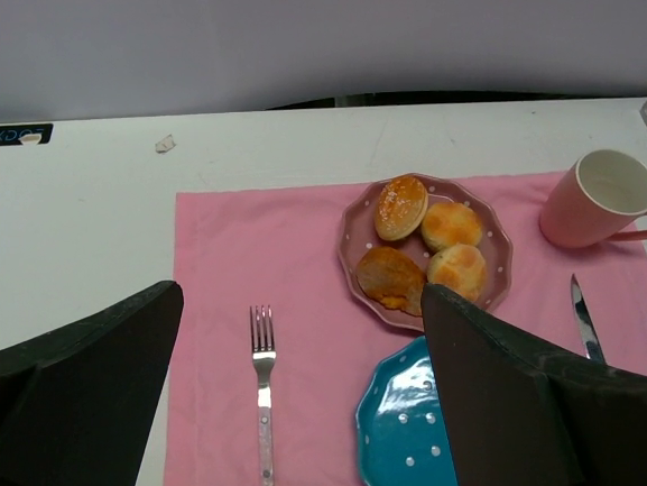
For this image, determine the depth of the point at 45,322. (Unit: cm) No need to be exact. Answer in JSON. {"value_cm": 46}
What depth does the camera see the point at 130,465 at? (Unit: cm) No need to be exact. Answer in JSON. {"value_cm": 11}
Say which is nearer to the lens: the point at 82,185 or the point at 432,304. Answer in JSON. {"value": "point at 432,304"}
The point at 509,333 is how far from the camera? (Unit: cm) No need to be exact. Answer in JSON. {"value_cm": 10}
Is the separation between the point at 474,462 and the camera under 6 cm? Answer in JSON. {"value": false}
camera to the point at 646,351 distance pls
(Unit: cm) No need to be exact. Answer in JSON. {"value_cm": 47}
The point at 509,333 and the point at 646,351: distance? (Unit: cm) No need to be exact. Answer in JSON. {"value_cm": 48}
